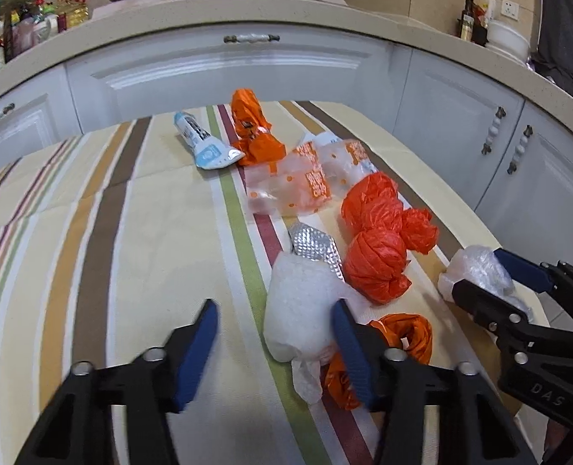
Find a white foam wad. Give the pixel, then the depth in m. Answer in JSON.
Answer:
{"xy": [301, 306], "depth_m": 0.114}

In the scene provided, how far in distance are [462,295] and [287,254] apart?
0.107m

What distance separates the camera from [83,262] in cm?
15.6

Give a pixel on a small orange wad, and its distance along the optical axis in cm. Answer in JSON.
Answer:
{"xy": [406, 335], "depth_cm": 10.4}

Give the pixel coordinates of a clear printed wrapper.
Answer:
(301,180)

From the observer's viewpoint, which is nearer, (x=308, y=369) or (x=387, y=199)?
(x=308, y=369)

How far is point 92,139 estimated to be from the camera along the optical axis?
0.317m

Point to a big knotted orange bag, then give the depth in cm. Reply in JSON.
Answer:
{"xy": [376, 239], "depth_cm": 13.8}

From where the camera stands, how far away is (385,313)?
14.8 centimetres

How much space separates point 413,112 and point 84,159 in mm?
742

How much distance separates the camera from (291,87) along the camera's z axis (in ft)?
1.794

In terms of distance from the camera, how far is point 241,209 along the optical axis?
0.682 ft

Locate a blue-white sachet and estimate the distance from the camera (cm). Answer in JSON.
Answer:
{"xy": [209, 147], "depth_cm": 24.2}

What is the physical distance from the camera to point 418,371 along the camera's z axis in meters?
0.066

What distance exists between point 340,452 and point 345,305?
7.7 centimetres

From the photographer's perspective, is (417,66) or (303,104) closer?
(303,104)

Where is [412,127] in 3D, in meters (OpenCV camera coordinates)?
(0.353, -0.294, 0.616)

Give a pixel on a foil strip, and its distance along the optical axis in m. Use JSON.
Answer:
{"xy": [313, 247], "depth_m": 0.166}

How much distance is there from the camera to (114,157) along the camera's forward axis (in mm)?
268

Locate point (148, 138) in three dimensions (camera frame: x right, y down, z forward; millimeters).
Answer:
(-188, -131, 303)

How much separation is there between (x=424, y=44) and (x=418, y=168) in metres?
0.450

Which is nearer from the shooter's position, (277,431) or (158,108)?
(277,431)

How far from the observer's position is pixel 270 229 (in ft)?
0.636
